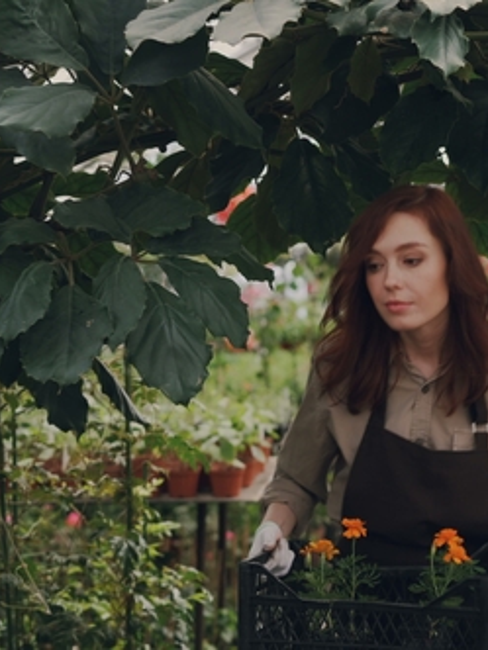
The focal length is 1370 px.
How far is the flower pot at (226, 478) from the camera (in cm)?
419.5
